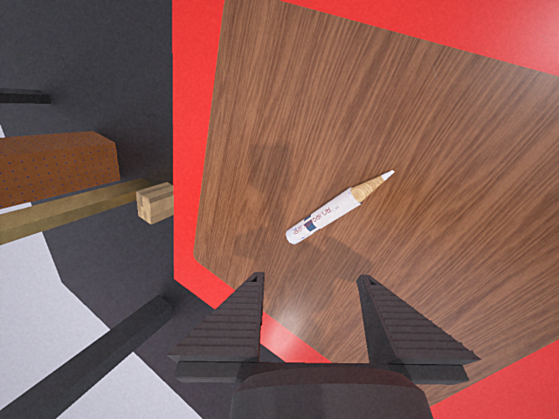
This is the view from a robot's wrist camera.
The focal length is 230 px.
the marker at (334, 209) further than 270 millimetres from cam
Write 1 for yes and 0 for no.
0
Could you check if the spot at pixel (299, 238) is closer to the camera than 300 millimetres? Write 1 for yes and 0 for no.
1
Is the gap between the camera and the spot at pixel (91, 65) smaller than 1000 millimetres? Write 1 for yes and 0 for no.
0
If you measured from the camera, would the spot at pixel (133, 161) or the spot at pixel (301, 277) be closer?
the spot at pixel (301, 277)
